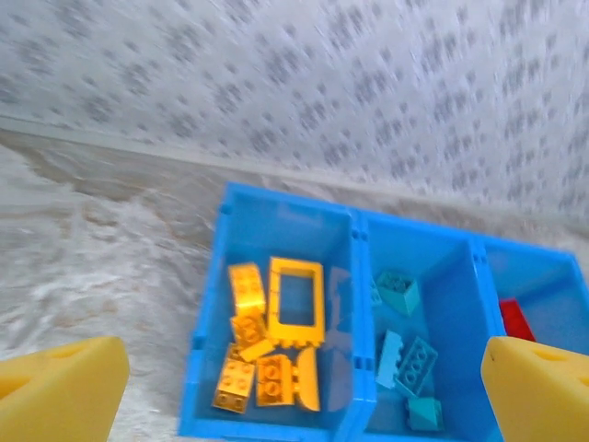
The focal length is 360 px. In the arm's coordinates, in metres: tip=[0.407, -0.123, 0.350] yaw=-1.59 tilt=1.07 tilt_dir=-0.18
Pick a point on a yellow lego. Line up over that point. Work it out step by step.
Yellow lego: at (289, 335)
Spot straight below the gripper: (220, 433)
Gap right in the picture ≈ 0.065 m
Gap up in the picture ≈ 0.097 m
Picture right, in the arm's axes = (cos(yaw), sin(yaw)) = (cos(-1.59), sin(-1.59)) = (-0.019, -1.000)
Picture up, in the arm's axes = (-sin(yaw), cos(yaw)) = (1.000, -0.019)
Move = gap right × picture right + gap up × picture up = 0.065 × (-0.019, -1.000) + 0.097 × (1.000, -0.019) = (0.096, -0.067) m
Target = tip + move = (0.407, -0.123) + (0.096, -0.067) = (0.503, -0.190) m
Distance to move = √(0.096² + (-0.067)²) = 0.117 m
Already lined up (within 0.02 m)? 0.117 ≥ 0.02, so no
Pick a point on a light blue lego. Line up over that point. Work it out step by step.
Light blue lego: at (393, 343)
Spot straight below the gripper: (220, 433)
Gap right in the picture ≈ 0.192 m
Gap up in the picture ≈ 0.099 m
Picture right, in the arm's axes = (cos(yaw), sin(yaw)) = (cos(-1.59), sin(-1.59)) = (-0.019, -1.000)
Picture up, in the arm's axes = (-sin(yaw), cos(yaw)) = (1.000, -0.019)
Move = gap right × picture right + gap up × picture up = 0.192 × (-0.019, -1.000) + 0.099 × (1.000, -0.019) = (0.095, -0.194) m
Target = tip + move = (0.407, -0.123) + (0.095, -0.194) = (0.502, -0.317) m
Distance to move = √(0.095² + (-0.194)²) = 0.216 m
Already lined up (within 0.02 m)? 0.216 ≥ 0.02, so no
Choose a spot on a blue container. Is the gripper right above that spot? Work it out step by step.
Blue container: at (262, 225)
Spot straight below the gripper: (220, 433)
Gap right in the picture ≈ 0.023 m
Gap up in the picture ≈ 0.216 m
Picture right, in the arm's axes = (cos(yaw), sin(yaw)) = (cos(-1.59), sin(-1.59)) = (-0.019, -1.000)
Picture up, in the arm's axes = (-sin(yaw), cos(yaw)) = (1.000, -0.019)
Move = gap right × picture right + gap up × picture up = 0.023 × (-0.019, -1.000) + 0.216 × (1.000, -0.019) = (0.216, -0.027) m
Target = tip + move = (0.407, -0.123) + (0.216, -0.027) = (0.623, -0.150) m
Distance to move = √(0.216² + (-0.027)²) = 0.218 m
Lined up (within 0.02 m)? 0.218 ≥ 0.02, so no
